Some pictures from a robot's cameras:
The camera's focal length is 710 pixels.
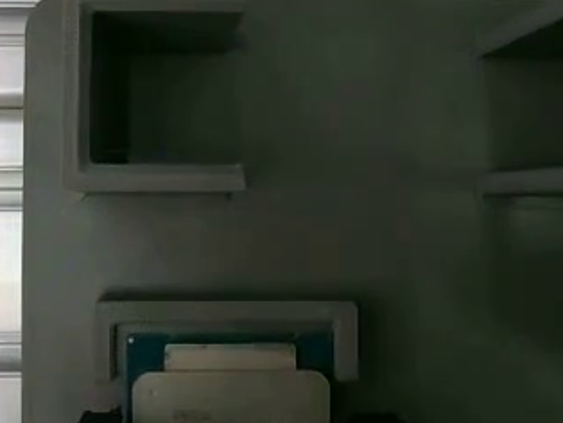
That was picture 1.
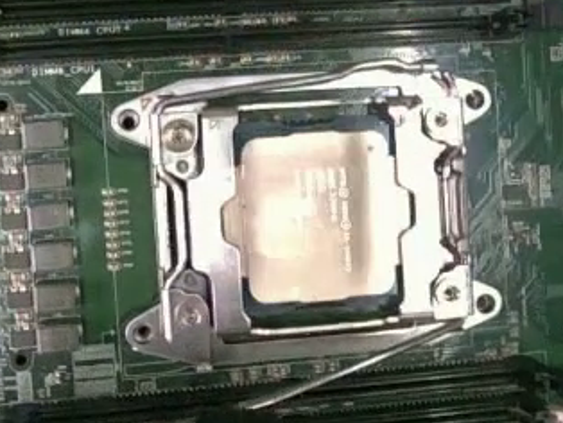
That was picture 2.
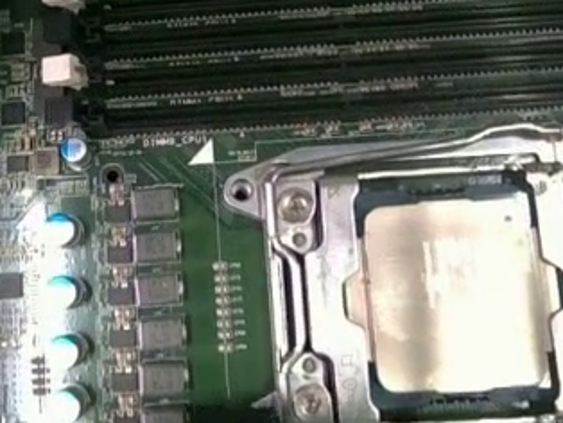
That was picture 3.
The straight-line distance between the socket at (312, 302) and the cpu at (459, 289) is 3.4 cm.
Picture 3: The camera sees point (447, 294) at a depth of 17.2 cm.
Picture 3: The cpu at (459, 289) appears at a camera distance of 17.3 cm.
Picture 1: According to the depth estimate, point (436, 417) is 17.7 cm from the camera.
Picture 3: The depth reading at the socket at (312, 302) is 17.2 cm.
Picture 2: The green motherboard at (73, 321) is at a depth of 18.0 cm.
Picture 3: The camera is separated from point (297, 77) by 18.2 cm.
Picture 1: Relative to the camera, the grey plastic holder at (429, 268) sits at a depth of 17.5 cm.
